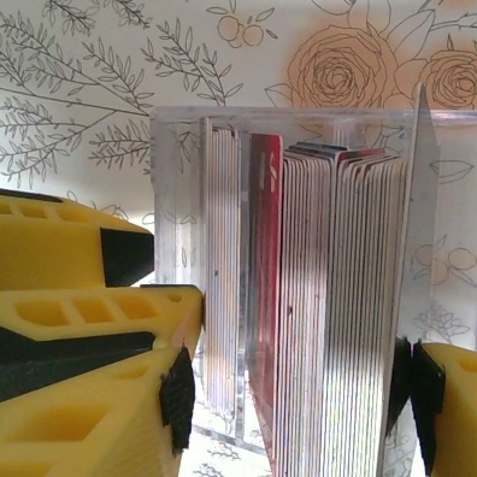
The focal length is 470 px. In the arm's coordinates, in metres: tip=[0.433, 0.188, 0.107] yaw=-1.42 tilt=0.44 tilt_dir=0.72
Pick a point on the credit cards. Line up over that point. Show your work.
Credit cards: at (329, 298)
Where the gripper would land: (311, 350)
Error right in the picture ≈ 0.004 m
Error up in the picture ≈ 0.012 m
Picture right, in the arm's axes = (cos(yaw), sin(yaw)) = (cos(-1.42), sin(-1.42)) = (0.150, -0.989)
Picture up, in the arm's axes = (-sin(yaw), cos(yaw)) = (0.989, 0.150)
Move = error right * picture right + error up * picture up = 0.004 * (0.150, -0.989) + 0.012 * (0.989, 0.150) = (0.012, -0.002) m
Goal = tip + move = (0.433, 0.188) + (0.012, -0.002) = (0.445, 0.186) m
Distance to move = sqrt(0.012^2 + (-0.002)^2) = 0.012 m
Lined up already (within 0.02 m)? 0.012 < 0.02, so yes
